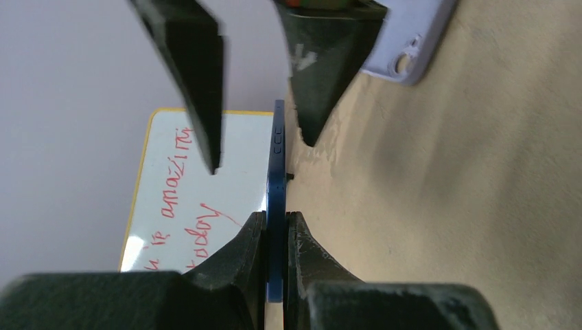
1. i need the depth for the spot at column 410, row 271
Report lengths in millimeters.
Depth: 192 millimeters.
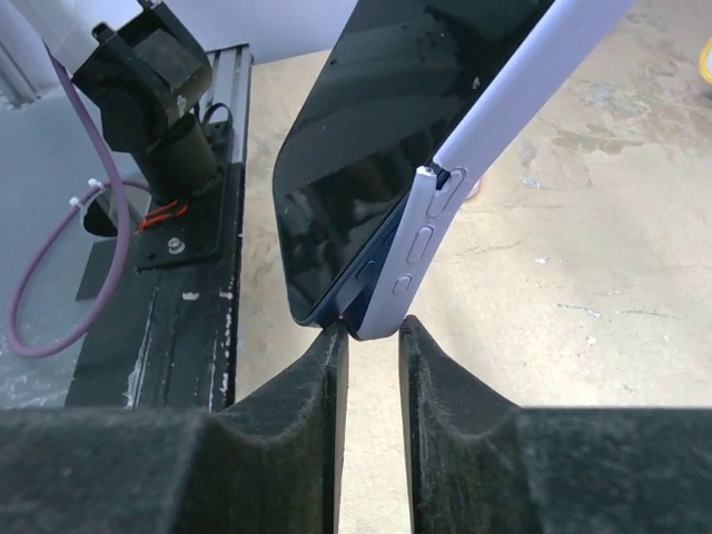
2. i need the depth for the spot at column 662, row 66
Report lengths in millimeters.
Depth: 477 millimeters.
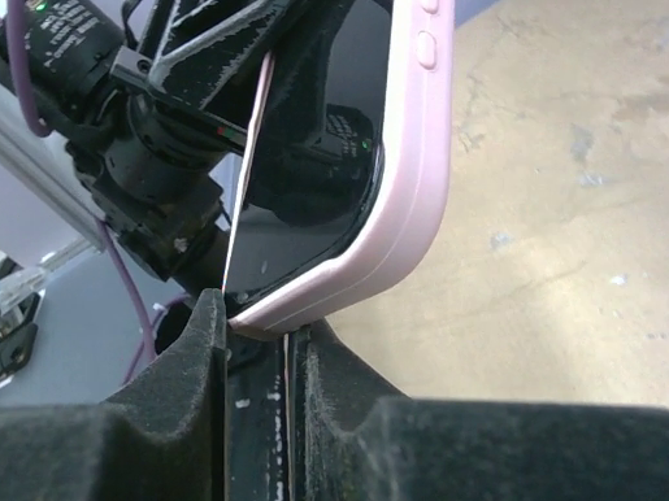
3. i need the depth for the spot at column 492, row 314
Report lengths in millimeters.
Depth: 360 millimeters.
